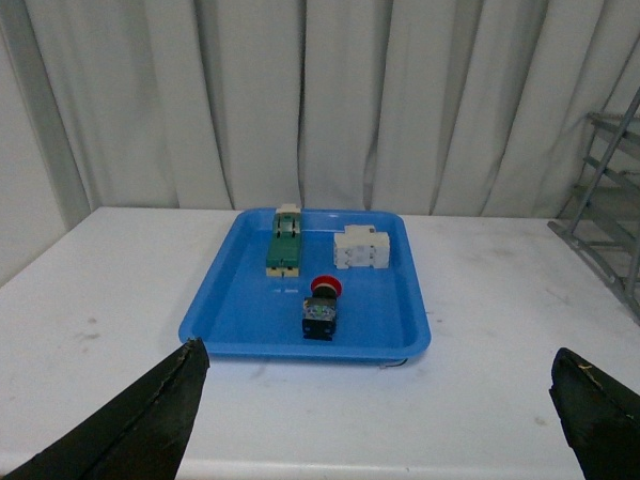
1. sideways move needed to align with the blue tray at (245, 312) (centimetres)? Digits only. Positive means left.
+11.5
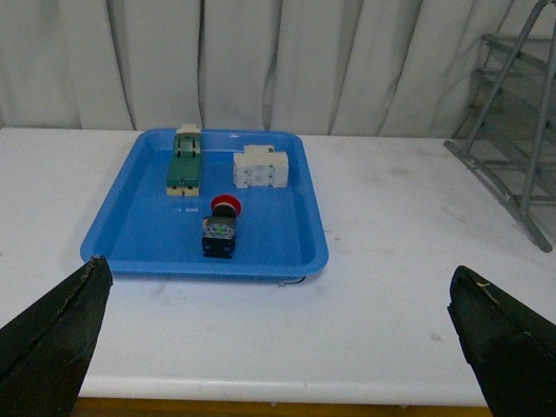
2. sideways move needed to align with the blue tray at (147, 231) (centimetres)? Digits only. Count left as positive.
+11.5
